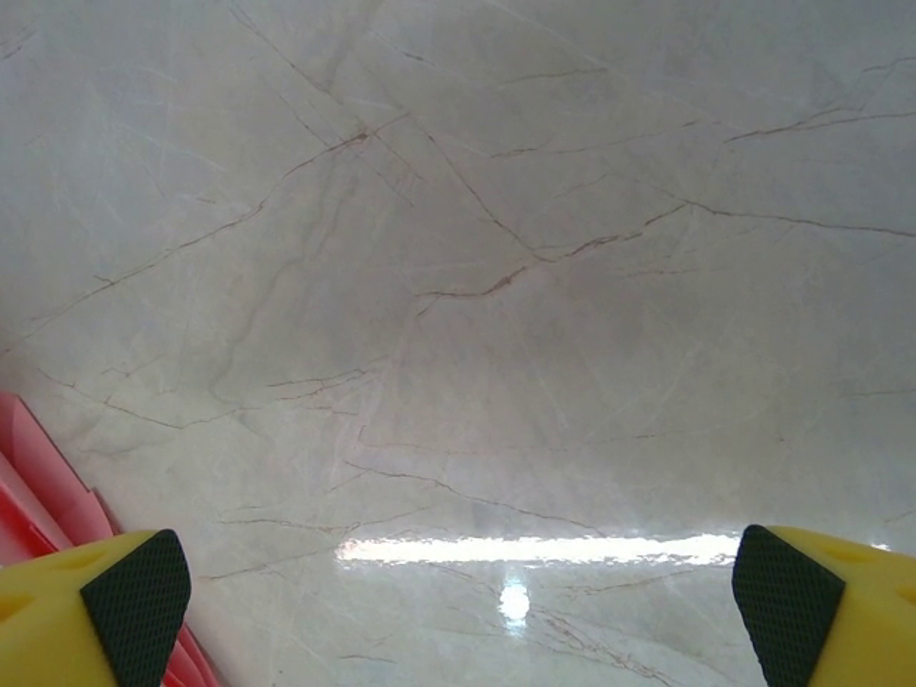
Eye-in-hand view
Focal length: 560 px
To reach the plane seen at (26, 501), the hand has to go left.
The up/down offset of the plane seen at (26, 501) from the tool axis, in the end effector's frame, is 5.5 centimetres down.
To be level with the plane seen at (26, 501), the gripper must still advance 7.3 centimetres.
